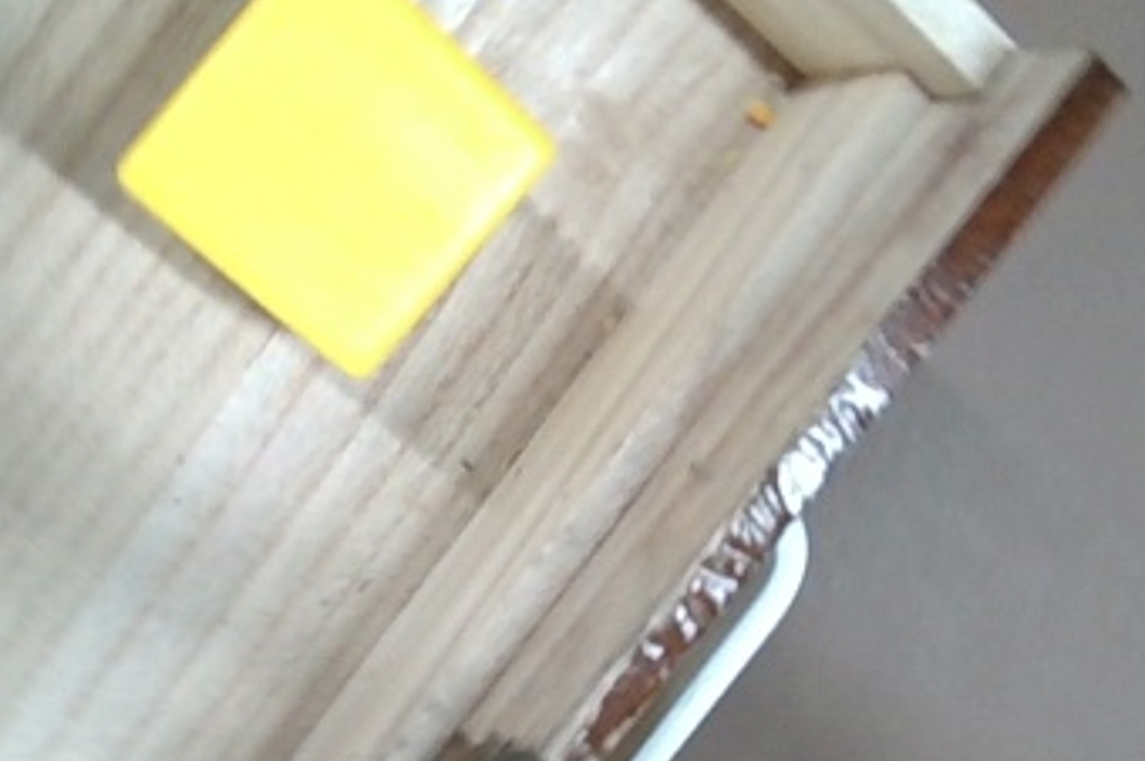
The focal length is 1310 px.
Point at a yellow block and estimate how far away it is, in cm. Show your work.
Position in the image: (338, 156)
Edges: (215, 49), (467, 257)
Size in the image = sqrt((467 - 215)**2 + (257 - 49)**2) = 327 px
Real size ~ 5.5 cm
Depth = focal length * real size / size in the image = 1310 * 5.5 / 327 = 22.0 cm
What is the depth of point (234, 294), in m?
0.265
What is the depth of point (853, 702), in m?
0.409
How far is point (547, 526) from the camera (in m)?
0.247
